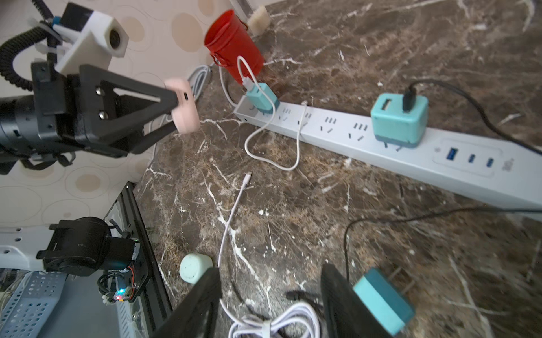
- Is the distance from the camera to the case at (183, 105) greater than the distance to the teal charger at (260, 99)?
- no
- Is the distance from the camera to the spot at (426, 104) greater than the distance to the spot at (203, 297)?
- yes
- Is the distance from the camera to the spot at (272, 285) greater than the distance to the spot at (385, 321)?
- yes
